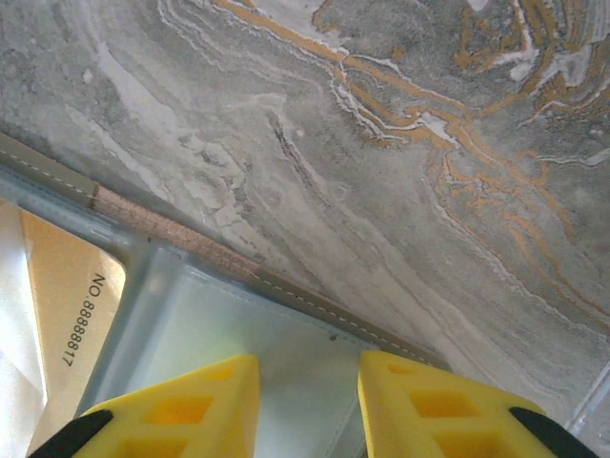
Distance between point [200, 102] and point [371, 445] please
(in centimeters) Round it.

9 centimeters or so.

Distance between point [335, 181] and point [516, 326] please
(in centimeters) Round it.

6 centimeters or so.

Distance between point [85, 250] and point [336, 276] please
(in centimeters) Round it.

6 centimeters or so.

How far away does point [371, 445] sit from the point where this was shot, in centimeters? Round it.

8 centimeters, roughly.

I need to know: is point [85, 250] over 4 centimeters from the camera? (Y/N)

Y

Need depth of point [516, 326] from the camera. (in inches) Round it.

I'd say 4 inches.

